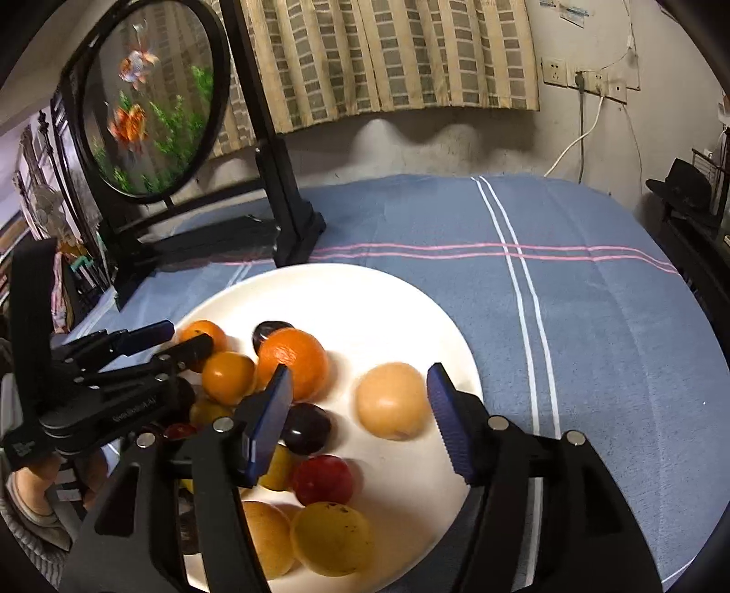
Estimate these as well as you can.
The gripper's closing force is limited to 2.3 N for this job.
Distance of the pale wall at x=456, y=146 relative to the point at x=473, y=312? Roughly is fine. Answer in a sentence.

It comes to 77 cm.

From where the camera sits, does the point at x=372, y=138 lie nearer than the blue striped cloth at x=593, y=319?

No

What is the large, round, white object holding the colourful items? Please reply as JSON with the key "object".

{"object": "plate"}

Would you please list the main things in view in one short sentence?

In view are a plate of fruit, a blue striped cloth, a round framed panel with goldfish, a patterned curtain, wall sockets and black grippers.

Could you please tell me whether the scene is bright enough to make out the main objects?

Yes, it's well lit.

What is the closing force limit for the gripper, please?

2.3 N

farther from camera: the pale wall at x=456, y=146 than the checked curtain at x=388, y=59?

Yes

